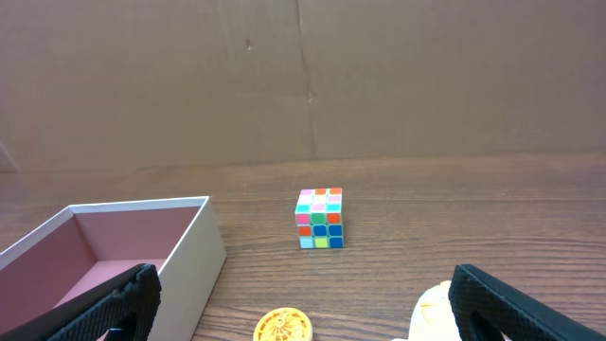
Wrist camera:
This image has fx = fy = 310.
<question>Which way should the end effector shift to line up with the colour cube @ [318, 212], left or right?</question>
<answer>Right.</answer>
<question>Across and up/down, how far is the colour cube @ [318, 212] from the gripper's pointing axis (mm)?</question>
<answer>Right 20 mm, then down 128 mm.</answer>
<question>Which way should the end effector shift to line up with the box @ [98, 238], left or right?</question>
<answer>Left.</answer>
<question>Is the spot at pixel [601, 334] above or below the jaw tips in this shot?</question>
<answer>Below.</answer>
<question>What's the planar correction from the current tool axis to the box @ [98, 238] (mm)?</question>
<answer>Left 267 mm, then down 177 mm.</answer>
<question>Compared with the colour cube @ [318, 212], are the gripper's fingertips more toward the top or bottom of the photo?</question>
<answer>Bottom.</answer>
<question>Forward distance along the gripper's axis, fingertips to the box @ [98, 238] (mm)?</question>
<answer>Around 252 mm.</answer>
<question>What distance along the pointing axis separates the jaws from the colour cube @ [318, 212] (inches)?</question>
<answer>Around 9 in.</answer>
